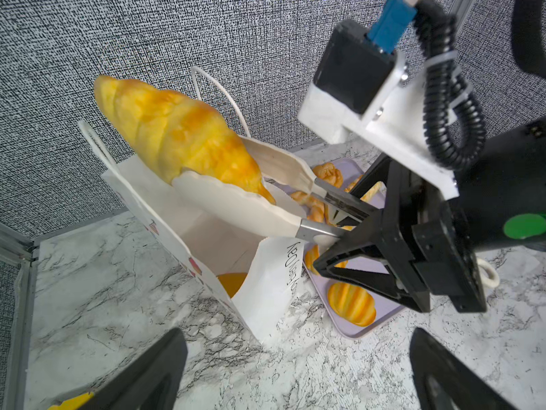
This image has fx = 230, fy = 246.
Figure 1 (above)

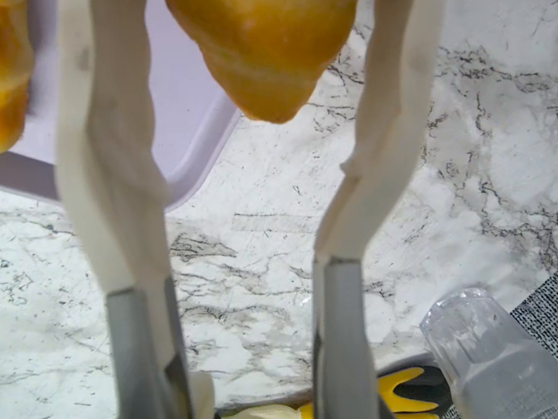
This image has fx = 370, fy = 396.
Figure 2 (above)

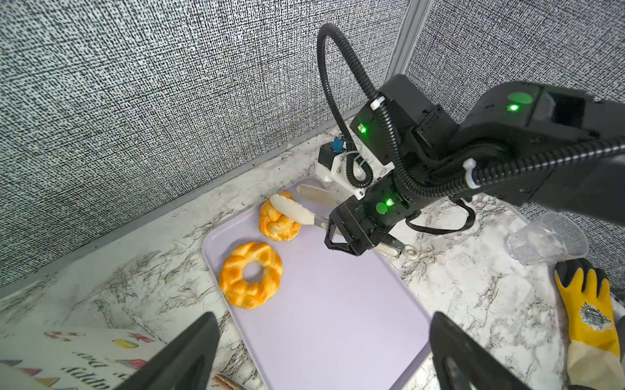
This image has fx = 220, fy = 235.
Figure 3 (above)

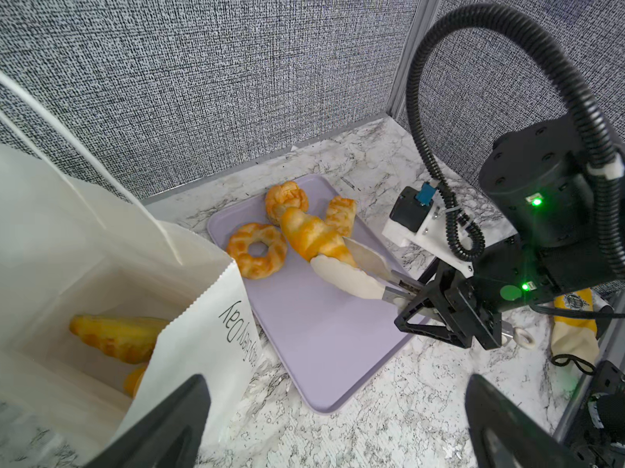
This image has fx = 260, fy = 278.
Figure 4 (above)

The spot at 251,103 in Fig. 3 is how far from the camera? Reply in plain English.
The spot at 251,103 in Fig. 3 is at a depth of 44.0 centimeters.

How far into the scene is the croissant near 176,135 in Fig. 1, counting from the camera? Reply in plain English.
The distance from the camera to the croissant near 176,135 in Fig. 1 is 15.1 centimeters.

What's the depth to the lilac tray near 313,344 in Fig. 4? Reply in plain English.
Looking through the camera, the lilac tray near 313,344 in Fig. 4 is about 40.6 centimeters away.

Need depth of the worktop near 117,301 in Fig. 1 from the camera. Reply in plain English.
Measured from the camera, the worktop near 117,301 in Fig. 1 is 46.9 centimeters away.

